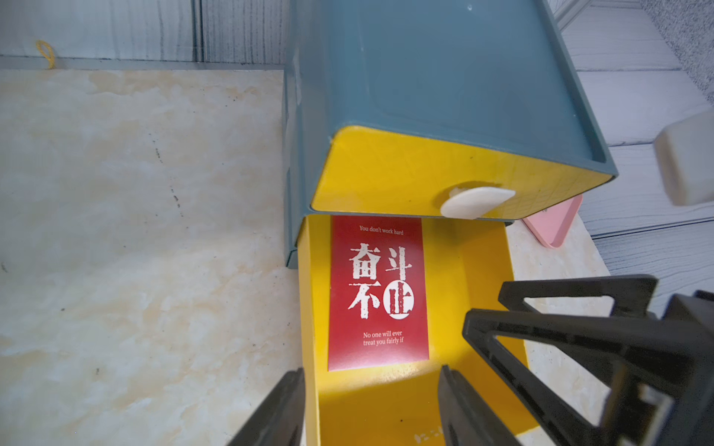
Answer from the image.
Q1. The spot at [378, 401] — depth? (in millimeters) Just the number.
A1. 199

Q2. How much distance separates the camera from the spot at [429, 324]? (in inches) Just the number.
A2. 8.9

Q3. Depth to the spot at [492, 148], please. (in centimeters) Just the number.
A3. 11.5

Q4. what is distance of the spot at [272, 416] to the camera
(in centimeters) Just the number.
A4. 6.7

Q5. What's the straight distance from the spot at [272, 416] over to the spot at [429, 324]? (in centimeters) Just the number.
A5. 18.2

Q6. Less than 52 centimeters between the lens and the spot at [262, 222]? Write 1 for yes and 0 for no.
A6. 1

